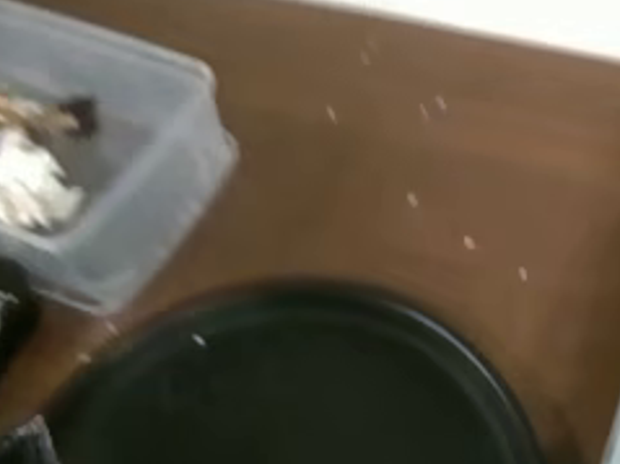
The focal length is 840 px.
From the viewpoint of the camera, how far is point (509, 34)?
771mm

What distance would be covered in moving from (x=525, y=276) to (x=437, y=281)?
6.7 centimetres

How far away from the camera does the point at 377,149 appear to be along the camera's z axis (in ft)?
2.384

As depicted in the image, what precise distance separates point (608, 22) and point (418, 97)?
18.3 cm

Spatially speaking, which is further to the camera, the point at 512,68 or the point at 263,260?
the point at 512,68

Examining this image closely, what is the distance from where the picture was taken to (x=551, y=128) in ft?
2.308

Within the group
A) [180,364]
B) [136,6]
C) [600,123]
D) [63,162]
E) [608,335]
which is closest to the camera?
[608,335]

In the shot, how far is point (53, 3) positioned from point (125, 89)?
228mm

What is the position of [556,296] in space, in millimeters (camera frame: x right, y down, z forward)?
(183, 49, 611)

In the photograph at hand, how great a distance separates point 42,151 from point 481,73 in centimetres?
38.2

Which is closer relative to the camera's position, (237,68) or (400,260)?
(400,260)

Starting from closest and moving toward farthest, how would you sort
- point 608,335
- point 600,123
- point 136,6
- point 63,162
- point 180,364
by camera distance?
1. point 608,335
2. point 180,364
3. point 600,123
4. point 63,162
5. point 136,6

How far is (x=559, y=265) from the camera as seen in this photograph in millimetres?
625

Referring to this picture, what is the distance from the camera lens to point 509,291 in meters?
0.622

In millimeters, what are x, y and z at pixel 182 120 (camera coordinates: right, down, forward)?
(-91, -84, 643)

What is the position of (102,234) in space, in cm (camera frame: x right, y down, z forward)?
(-14.1, 0.0, 62.4)

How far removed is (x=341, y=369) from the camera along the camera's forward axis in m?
0.610

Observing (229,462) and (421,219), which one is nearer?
(229,462)

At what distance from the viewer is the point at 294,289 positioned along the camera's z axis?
0.633m

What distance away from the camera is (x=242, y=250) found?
69.1 cm

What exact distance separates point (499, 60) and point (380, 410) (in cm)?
35.4

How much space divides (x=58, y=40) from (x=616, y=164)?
19.22 inches

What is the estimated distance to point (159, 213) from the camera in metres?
0.680
